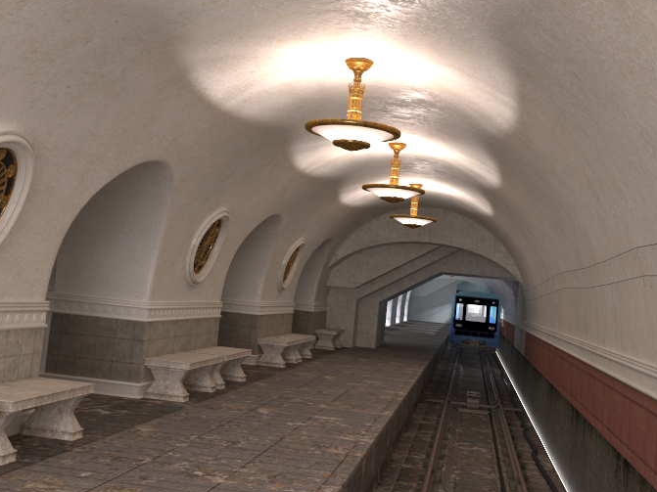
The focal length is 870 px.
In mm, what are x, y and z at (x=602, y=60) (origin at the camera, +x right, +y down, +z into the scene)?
(1724, -1170, 5401)

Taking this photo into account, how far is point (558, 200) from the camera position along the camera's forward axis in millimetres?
10321

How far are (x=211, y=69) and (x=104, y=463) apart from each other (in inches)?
149

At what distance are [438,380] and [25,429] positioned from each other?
70.9 ft

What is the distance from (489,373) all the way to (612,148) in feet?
86.3

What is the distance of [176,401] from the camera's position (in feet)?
36.5

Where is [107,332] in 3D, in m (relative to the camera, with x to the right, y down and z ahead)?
(-2.84, 1.10, 11.24)

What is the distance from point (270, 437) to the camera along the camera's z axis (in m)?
9.17

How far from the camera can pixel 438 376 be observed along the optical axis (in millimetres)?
30059

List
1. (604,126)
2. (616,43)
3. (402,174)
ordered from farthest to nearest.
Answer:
(402,174)
(604,126)
(616,43)

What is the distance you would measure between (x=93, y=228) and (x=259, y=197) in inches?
132

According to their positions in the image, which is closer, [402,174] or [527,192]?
[527,192]

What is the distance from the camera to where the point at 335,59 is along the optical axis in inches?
355

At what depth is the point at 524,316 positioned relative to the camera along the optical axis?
2462 centimetres

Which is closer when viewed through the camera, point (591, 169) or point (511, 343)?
point (591, 169)

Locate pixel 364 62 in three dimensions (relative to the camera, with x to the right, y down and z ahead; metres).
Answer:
(0.38, -1.91, 8.94)

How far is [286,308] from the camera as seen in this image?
19521 millimetres

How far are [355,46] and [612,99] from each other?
3.35 m

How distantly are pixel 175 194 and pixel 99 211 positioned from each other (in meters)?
1.09

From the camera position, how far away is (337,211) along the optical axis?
763 inches

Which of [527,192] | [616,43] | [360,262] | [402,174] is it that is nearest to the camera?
[616,43]

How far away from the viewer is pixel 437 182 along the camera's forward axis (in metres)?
17.8

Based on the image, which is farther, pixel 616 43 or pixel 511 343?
pixel 511 343
